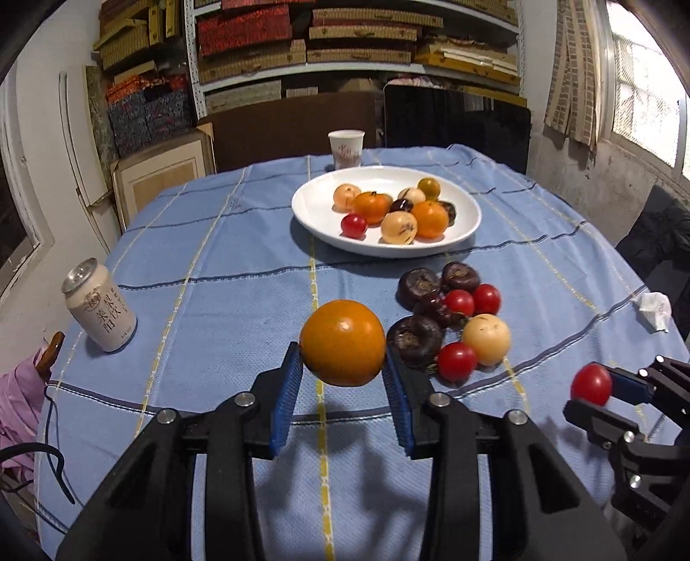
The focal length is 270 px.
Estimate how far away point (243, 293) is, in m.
0.263
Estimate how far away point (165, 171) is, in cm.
104.1
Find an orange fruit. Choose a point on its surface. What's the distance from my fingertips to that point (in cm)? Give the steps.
Where the fingertips would meet: at (340, 353), depth: about 13.1 cm
Orange fruit: at (341, 338), depth: about 10.1 cm
Forward = object depth - fingertip depth = 10.1 - 13.1 = -3.0 cm
Right of the fingertips: about 0.0 cm
Down from the fingertips: about -1.4 cm
Straight-line distance = sqrt(forward^2 + right^2 + down^2) = sqrt((-3.0)^2 + 0.0^2 + (-1.4)^2) = 3.3 cm
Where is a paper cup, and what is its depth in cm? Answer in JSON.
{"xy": [346, 143], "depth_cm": 45.9}
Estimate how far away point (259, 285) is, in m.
0.271
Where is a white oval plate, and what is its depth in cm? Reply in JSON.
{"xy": [312, 201], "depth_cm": 36.6}
